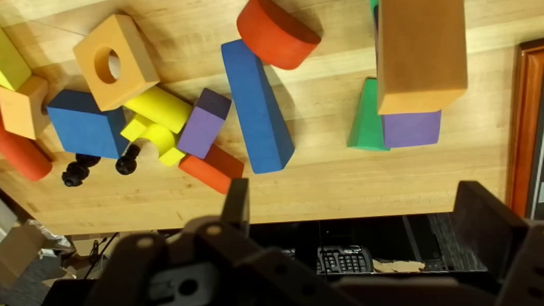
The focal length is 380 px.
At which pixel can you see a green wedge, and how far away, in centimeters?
[368, 119], 39.7 centimeters

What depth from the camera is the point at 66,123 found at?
18.27 inches

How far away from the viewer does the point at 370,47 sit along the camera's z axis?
377 millimetres

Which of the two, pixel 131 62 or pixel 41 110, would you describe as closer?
pixel 131 62

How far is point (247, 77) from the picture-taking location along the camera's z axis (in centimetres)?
39.9

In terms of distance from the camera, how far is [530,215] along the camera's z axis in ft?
1.60

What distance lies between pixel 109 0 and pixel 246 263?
0.38 meters

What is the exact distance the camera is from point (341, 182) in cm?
52.7

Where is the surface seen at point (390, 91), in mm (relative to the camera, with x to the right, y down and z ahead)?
(57, -29, 178)

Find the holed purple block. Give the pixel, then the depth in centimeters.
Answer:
(412,129), 25.3 centimeters

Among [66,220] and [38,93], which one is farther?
[66,220]

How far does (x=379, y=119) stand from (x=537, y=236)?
29.7cm

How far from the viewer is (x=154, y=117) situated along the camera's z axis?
0.44 meters

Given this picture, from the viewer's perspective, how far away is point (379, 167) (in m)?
0.50

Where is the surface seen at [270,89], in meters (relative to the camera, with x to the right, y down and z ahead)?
(-0.002, -0.072, 0.424)

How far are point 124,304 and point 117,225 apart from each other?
0.66 m

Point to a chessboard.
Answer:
[525,135]

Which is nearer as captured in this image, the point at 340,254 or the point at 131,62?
the point at 131,62

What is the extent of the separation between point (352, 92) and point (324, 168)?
0.13 m

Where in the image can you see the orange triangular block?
(421, 43)

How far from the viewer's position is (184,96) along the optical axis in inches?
17.94
